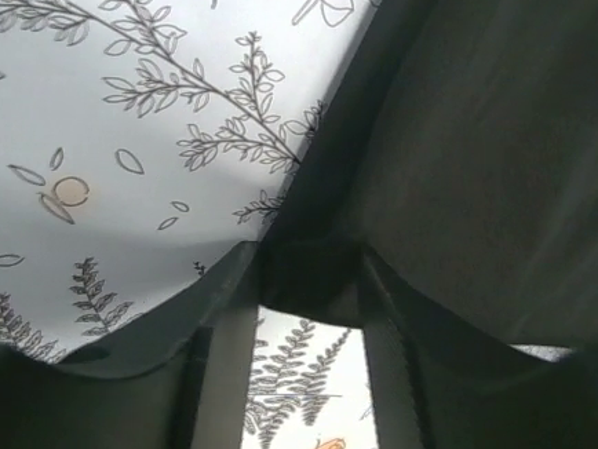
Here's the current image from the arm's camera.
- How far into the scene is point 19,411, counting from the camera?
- 0.040 m.
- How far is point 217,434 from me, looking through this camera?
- 0.097 m.
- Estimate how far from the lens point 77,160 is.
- 0.117 m.
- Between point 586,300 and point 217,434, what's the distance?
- 0.192 m.
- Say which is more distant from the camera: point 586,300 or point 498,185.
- Point 586,300.
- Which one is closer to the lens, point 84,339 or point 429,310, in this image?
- Point 429,310.
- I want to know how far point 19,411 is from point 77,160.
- 0.086 m.
